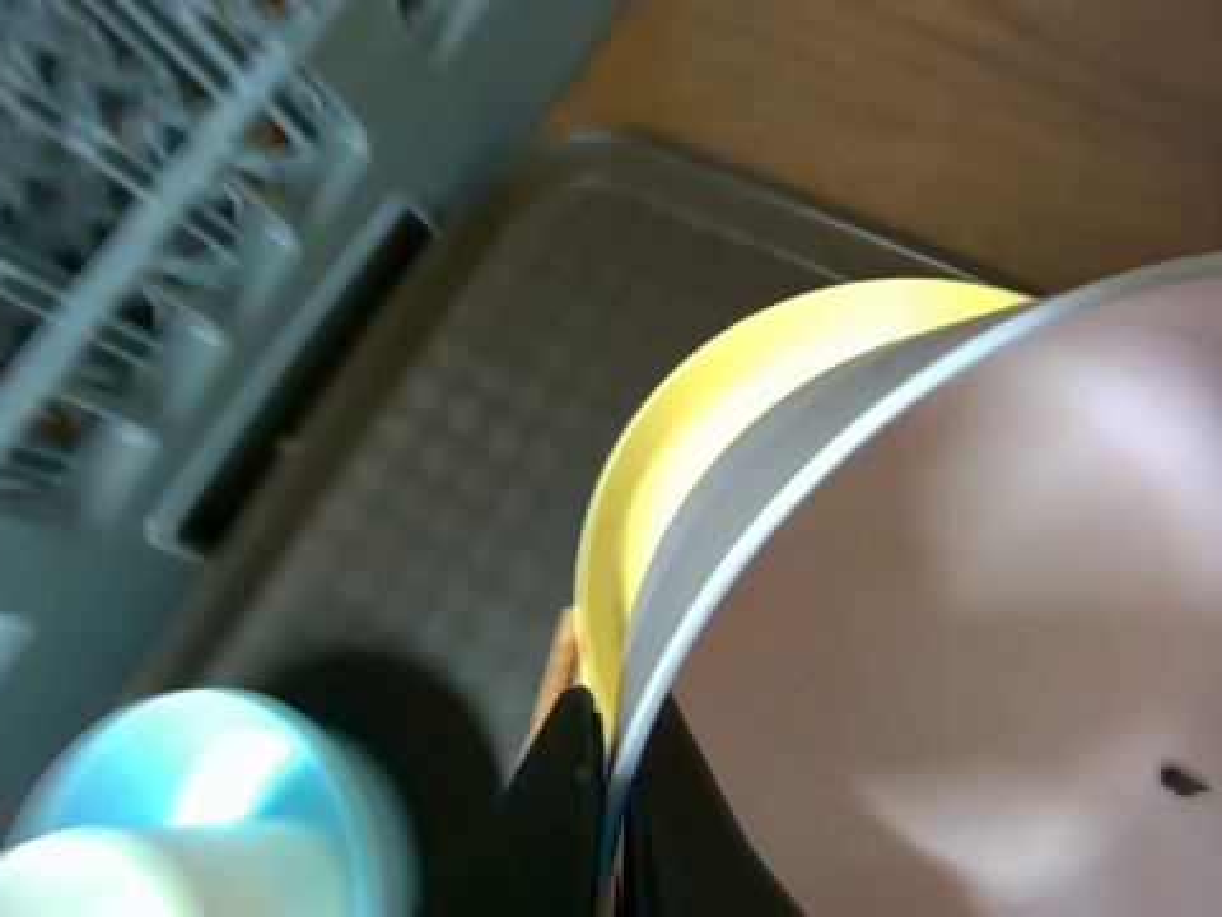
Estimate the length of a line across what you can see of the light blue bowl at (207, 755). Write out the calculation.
True span ≈ 10.6 cm
Opposite edges: (64, 752), (407, 827)
Span in the image = √((407 - 64)² + (827 - 752)²) = 351 px
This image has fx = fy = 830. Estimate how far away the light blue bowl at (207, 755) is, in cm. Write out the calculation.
Distance from the camera = focal length · true span / span in the image = 830 · 10.6 / 351 = 25.1 cm
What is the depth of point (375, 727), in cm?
27.4
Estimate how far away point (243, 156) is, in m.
0.242
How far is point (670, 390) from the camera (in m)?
0.259
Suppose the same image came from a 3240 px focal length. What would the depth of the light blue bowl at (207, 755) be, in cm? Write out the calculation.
Distance from the camera = focal length · true span / span in the image = 3240 · 10.6 / 351 = 97.8 cm
